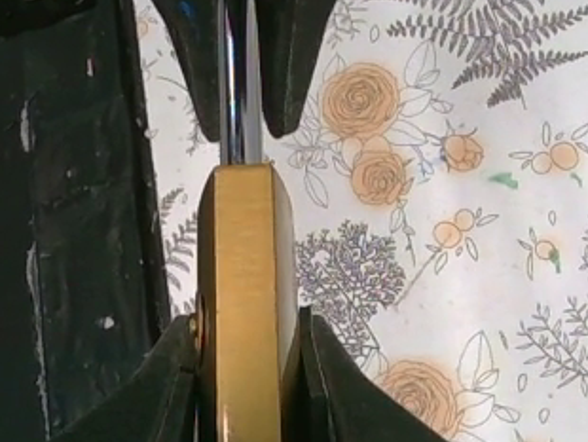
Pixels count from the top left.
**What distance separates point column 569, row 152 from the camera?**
About 33.1 cm from the camera.

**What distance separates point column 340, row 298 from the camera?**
About 34.6 cm from the camera.

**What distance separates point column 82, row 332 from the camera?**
About 38.4 cm from the camera.

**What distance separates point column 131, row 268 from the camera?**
About 38.5 cm from the camera.

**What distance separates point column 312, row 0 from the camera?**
About 14.4 cm from the camera.

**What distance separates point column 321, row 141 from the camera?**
About 36.9 cm from the camera.

